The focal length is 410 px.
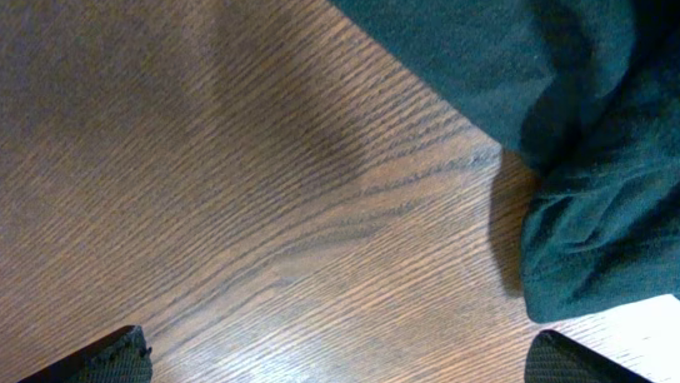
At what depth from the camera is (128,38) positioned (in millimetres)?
141

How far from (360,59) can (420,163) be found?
0.04 metres

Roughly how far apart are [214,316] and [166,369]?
0.155ft

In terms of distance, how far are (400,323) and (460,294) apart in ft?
0.10

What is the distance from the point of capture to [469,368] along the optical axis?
18.0 cm

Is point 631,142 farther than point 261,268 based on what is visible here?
No

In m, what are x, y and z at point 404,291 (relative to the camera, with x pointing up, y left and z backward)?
(-0.041, -0.027, -0.168)

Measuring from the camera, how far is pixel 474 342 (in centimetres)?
17.4

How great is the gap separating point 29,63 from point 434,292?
17.9 centimetres

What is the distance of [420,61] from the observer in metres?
0.13

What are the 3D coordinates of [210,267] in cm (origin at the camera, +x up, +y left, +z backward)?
(-3.3, 5.6, -17.4)

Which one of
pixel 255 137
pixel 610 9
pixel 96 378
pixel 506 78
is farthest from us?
pixel 255 137

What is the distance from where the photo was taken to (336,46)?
0.14 metres

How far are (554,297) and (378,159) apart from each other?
82 mm

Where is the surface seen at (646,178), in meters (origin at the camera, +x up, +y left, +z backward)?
(0.004, -0.099, -0.131)

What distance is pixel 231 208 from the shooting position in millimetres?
162

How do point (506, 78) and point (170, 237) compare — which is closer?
point (506, 78)

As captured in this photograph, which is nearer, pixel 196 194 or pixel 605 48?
pixel 605 48

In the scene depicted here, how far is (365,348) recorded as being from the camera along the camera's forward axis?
182mm

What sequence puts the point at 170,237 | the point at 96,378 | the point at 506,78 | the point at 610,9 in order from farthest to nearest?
the point at 170,237
the point at 506,78
the point at 610,9
the point at 96,378

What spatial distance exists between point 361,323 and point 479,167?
84 millimetres

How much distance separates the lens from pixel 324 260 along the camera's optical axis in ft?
0.55

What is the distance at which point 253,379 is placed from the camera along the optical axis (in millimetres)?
197
